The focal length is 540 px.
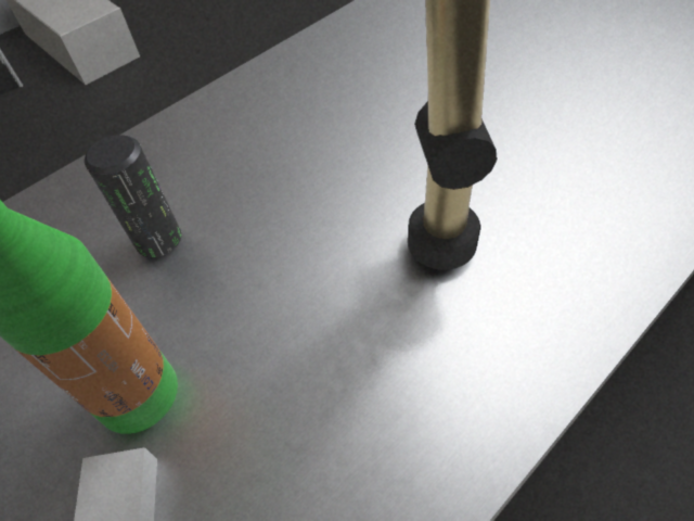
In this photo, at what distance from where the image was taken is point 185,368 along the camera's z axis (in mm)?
511

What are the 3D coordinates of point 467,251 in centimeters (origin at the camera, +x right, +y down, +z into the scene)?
(12.0, -0.9, 54.1)

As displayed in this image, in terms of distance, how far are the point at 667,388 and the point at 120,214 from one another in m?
1.163

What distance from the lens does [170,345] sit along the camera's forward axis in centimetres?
52.7

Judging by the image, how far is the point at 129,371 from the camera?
41.6 cm

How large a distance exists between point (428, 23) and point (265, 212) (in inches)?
12.30

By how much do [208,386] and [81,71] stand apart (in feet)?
6.184

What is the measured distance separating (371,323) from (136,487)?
245mm

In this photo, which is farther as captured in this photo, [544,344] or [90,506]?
[544,344]

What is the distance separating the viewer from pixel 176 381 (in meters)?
0.499

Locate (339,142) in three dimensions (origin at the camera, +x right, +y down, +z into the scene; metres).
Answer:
(-0.009, -0.149, 0.689)

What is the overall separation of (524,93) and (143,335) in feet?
1.859

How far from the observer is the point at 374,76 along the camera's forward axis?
768 mm

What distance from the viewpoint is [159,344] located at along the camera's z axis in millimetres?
528

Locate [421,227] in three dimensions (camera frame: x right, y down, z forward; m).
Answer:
(0.075, -0.034, 0.551)

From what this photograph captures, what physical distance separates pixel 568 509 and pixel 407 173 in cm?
78.9

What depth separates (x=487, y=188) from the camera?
0.625m

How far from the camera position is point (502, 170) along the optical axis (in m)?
0.640

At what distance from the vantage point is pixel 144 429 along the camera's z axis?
0.477 m
